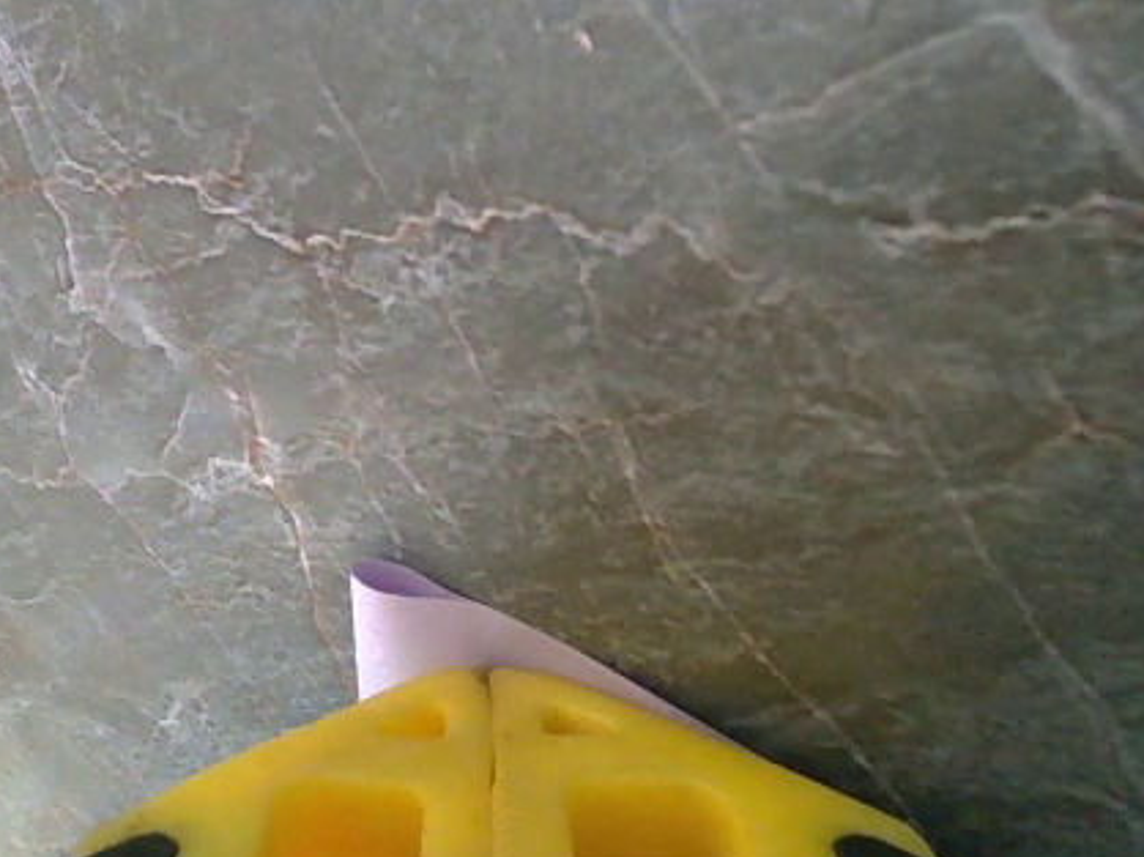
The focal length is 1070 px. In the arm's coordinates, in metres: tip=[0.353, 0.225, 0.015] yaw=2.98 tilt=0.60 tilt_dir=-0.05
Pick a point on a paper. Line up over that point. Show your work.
Paper: at (417, 628)
Going straight down, the gripper lands at: (508, 719)
Error right in the image ≈ -0.008 m
Error up in the image ≈ 0.009 m
Image right, in the arm's axes = (cos(yaw), sin(yaw)) = (cos(2.98), sin(2.98)) = (-0.987, 0.161)
Image up, in the arm's axes = (-sin(yaw), cos(yaw)) = (-0.161, -0.987)
Move = error right * image right + error up * image up = -0.008 * (-0.987, 0.161) + 0.009 * (-0.161, -0.987) = (0.006, -0.010) m
New position = tip + move = (0.353, 0.225) + (0.006, -0.010) = (0.359, 0.215) m
Distance to move = sqrt(0.006^2 + (-0.010)^2) = 0.012 m
Lined up before the move (within 0.02 m)? 0.012 < 0.02, so yes
